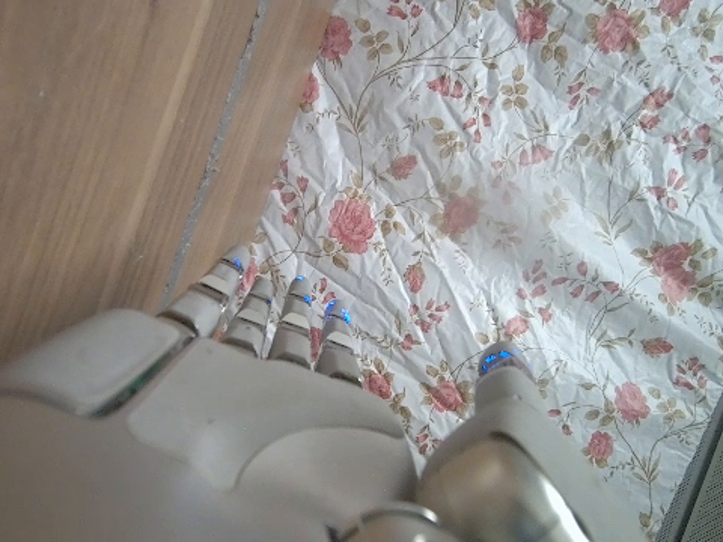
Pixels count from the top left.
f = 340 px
By my estimate, the curtain at column 561, row 166 is 0.57 meters from the camera.
Of point column 457, row 104 and point column 149, row 83, the more distant from the viewpoint is point column 457, row 104.
The additional distance from the camera to point column 475, row 66, beyond point column 36, row 101, is 0.44 meters.
The distance between the lens and point column 481, row 145 is 0.55 meters.
Measured point to point, point column 675, row 401 and the curtain at column 561, row 166 are 0.41 meters apart.
